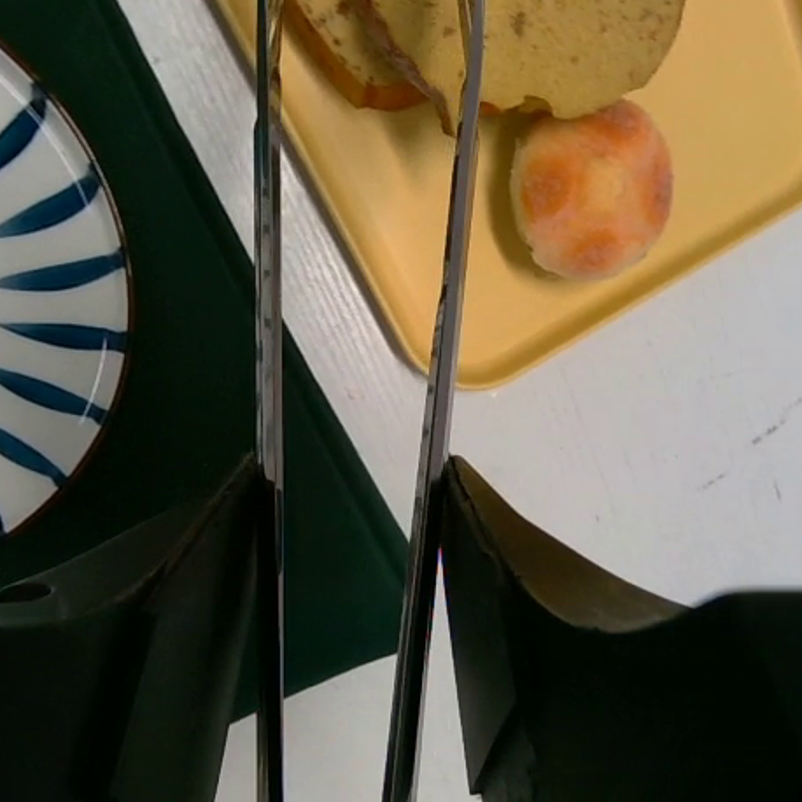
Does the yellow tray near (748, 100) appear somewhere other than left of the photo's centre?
yes
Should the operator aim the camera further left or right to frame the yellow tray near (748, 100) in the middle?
right
